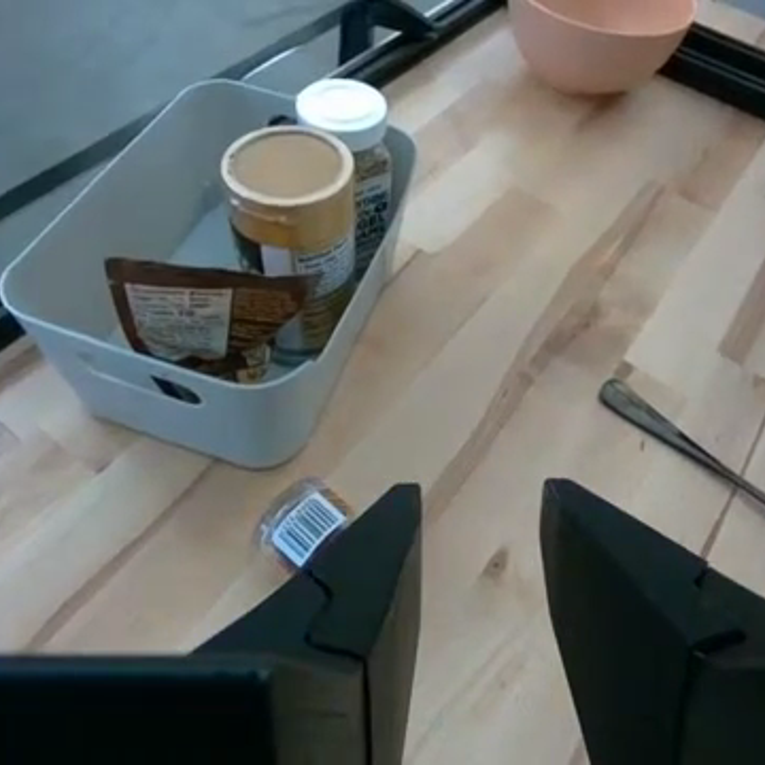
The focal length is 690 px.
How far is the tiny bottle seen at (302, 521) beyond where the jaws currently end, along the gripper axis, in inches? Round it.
6 inches more.
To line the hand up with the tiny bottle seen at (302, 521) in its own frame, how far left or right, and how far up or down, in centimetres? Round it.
You'd move 6 centimetres left and 9 centimetres down.
